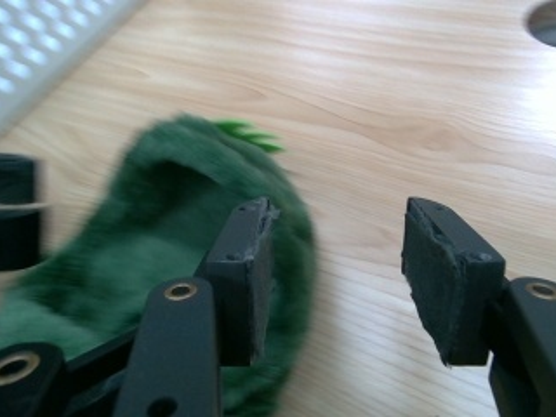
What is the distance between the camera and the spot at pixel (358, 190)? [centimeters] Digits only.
17.6
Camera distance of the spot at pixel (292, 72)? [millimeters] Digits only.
235
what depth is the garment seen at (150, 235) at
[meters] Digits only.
0.181
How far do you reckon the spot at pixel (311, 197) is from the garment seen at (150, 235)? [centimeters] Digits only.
7.8
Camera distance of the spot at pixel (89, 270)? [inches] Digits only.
6.9
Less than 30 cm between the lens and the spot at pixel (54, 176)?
Yes
